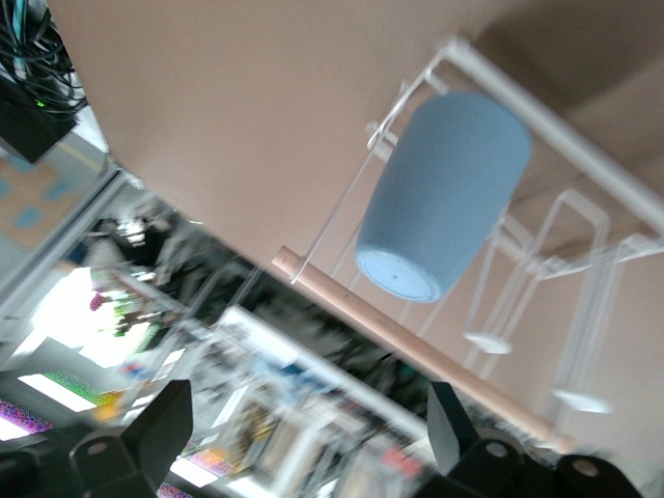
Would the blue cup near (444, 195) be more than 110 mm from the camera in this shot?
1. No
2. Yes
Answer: 2
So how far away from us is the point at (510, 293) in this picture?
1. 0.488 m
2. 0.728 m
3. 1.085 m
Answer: 1
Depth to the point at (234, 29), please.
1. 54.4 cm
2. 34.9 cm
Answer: 2
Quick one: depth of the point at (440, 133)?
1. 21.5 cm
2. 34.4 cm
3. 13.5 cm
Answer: 1
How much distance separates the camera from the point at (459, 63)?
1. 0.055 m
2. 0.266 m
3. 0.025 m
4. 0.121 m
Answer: 2
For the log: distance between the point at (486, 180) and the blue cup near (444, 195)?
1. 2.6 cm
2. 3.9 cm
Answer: 1
